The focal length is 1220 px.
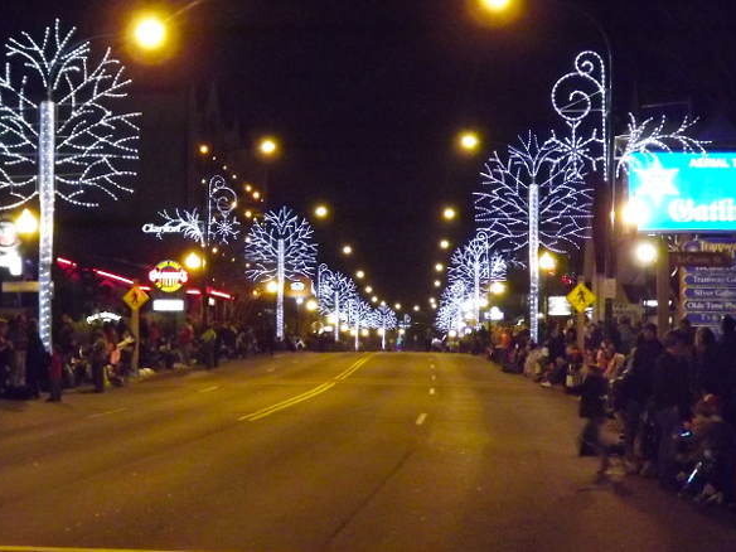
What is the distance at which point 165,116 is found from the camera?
66115mm

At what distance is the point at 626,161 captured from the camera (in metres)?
29.3

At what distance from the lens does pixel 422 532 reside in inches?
418

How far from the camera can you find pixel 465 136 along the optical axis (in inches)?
1181

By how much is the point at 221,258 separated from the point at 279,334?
826 centimetres

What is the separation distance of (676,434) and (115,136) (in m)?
50.5

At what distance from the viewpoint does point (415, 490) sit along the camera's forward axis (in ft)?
43.2

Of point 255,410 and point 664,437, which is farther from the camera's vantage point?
point 255,410

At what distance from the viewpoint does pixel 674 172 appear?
97.0 feet

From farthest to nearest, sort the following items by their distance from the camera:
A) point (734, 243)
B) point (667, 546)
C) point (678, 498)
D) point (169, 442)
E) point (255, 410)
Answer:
point (734, 243) > point (255, 410) > point (169, 442) > point (678, 498) > point (667, 546)

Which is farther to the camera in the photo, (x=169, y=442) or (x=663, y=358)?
(x=169, y=442)

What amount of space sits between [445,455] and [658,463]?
3.16 metres

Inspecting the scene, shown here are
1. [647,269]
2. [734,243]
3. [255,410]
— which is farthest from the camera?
[647,269]

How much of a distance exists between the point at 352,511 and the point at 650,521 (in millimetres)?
2860

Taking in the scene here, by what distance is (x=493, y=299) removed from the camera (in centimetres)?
7461

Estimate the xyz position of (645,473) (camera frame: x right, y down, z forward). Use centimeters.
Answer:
(343, 244, 1501)

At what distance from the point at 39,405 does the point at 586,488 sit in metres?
15.1

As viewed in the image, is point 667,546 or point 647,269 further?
point 647,269

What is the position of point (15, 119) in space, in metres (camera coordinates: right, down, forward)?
(-8.64, -3.85, 30.11)

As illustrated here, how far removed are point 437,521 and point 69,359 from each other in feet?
68.6

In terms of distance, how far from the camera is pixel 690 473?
1350cm

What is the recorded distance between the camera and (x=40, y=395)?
28334mm

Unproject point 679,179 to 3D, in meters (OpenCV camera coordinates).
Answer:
(7.59, -2.35, 29.55)
